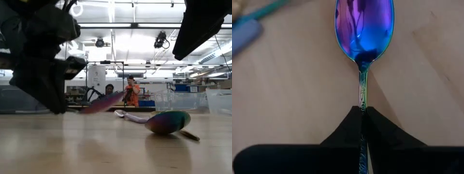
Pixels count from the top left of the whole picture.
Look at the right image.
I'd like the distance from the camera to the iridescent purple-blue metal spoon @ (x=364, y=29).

0.107 meters.

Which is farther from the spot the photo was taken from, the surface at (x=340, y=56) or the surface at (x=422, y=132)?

The surface at (x=340, y=56).

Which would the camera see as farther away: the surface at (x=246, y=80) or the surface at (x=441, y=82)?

The surface at (x=246, y=80).

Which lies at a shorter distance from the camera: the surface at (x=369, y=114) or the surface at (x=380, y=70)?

The surface at (x=369, y=114).

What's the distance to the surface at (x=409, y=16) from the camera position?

0.140 meters.

